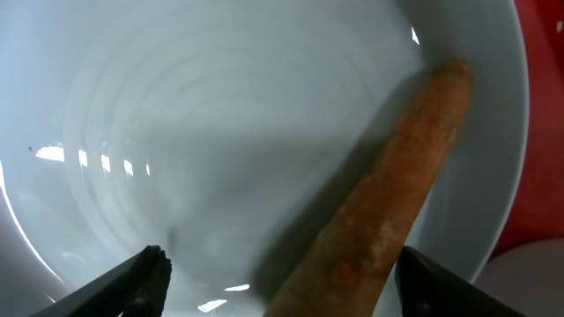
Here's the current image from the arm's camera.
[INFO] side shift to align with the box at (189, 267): No box in this image.
